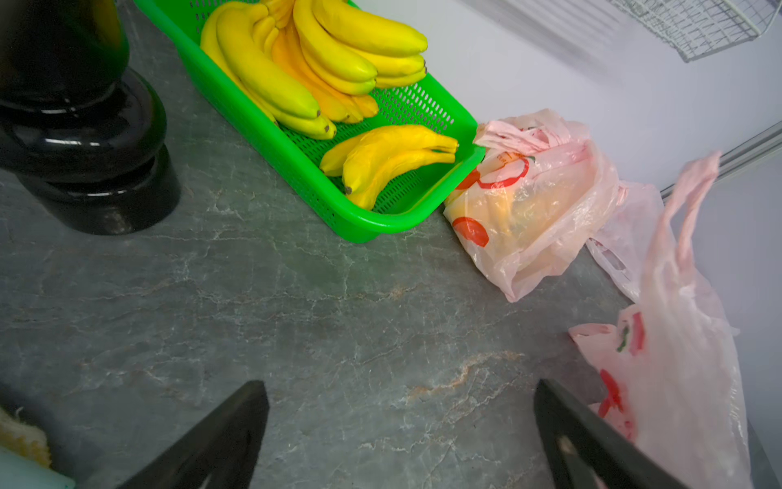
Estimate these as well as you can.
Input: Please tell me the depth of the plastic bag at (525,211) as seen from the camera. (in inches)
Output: 13.6
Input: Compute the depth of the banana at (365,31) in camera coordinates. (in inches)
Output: 12.7
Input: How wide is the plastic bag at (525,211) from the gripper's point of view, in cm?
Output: 20.6
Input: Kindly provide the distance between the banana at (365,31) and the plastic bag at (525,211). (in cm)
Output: 28.1
